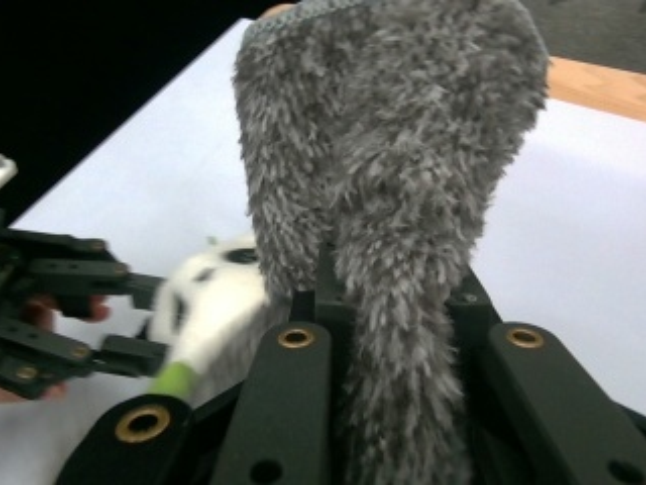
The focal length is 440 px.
Point (x=65, y=138) appears at a camera distance of 24 inches.
The depth gap between point (x=431, y=435) and the farther point (x=535, y=233) is 8 inches.
Looking at point (x=564, y=241) and point (x=402, y=403), what sits nearer the lens is point (x=402, y=403).
Of the two, point (x=386, y=21) and point (x=636, y=132), the farther is point (x=636, y=132).
Measured point to point, point (x=564, y=241) and point (x=431, y=435) are 10 inches apart.
The actual distance between point (x=402, y=403) and point (x=636, y=132) is close to 13 inches.
